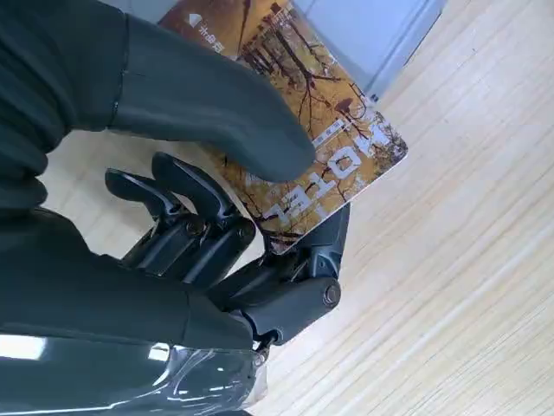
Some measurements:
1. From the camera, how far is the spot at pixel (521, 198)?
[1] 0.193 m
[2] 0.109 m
[1] 0.193 m
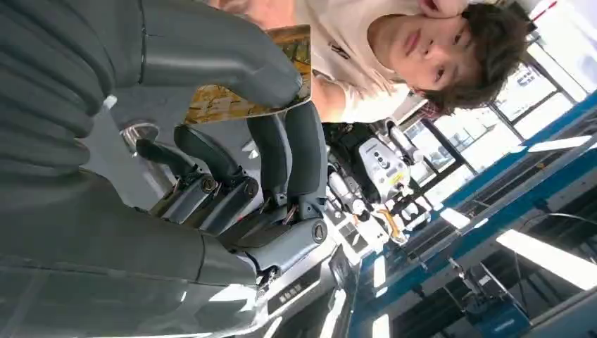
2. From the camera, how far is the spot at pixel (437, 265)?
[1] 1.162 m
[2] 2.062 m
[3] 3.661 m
[3] 3.661 m
